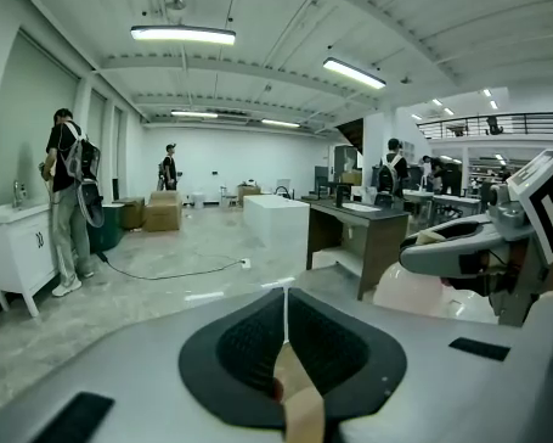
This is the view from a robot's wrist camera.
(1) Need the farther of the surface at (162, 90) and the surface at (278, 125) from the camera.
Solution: The surface at (278, 125)
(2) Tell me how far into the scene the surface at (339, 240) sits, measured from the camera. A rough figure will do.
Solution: Approximately 205 centimetres
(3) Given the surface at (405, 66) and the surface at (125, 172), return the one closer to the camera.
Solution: The surface at (405, 66)
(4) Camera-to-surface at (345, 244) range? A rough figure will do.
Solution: Approximately 195 centimetres
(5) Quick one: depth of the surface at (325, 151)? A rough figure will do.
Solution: Approximately 584 centimetres
